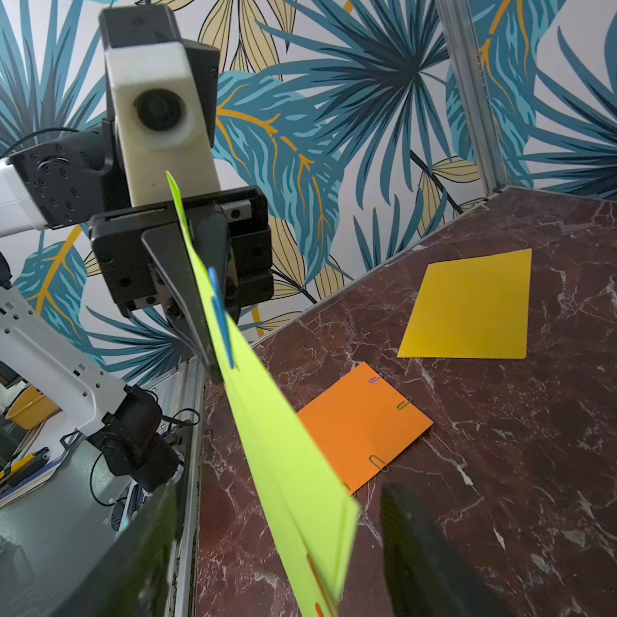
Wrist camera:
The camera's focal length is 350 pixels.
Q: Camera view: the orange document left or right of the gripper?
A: right
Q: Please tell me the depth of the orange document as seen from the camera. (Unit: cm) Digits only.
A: 43.0
